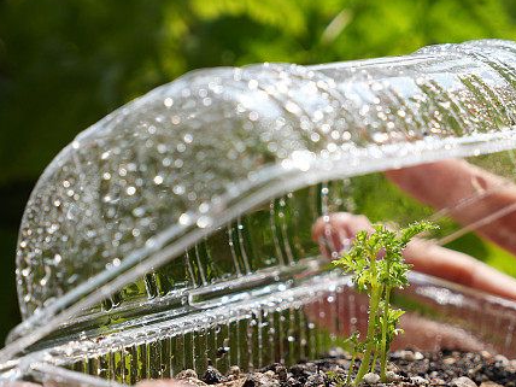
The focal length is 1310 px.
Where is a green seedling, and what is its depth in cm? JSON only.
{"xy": [379, 285], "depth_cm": 35.4}
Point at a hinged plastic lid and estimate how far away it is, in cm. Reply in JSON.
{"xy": [273, 156], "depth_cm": 29.3}
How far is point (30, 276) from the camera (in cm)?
31.9
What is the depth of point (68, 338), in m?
0.35
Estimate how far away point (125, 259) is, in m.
0.30
